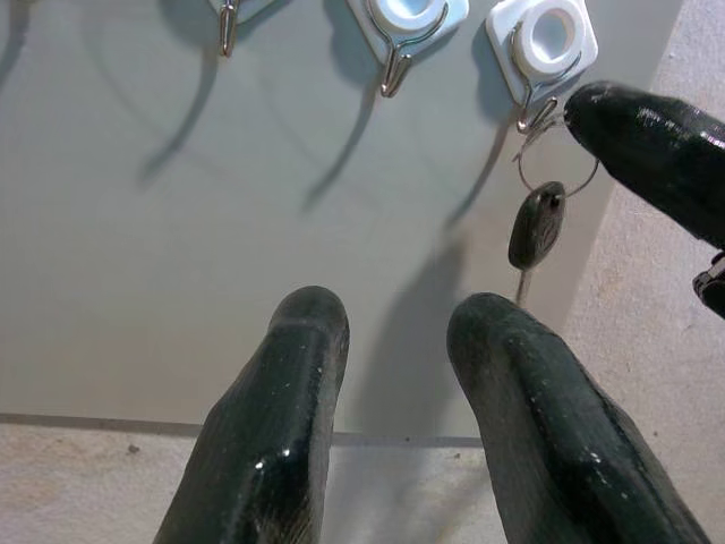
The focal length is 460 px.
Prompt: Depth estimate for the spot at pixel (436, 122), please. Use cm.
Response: It's about 18.3 cm away.

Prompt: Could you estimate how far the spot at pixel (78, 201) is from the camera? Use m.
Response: Approximately 0.165 m.

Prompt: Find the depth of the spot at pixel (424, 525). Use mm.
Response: Depth: 250 mm.

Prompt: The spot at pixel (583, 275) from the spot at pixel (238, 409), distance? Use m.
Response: 0.205 m or so.

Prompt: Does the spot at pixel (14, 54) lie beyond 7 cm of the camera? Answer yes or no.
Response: Yes.

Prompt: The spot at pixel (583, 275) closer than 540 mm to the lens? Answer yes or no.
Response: Yes.

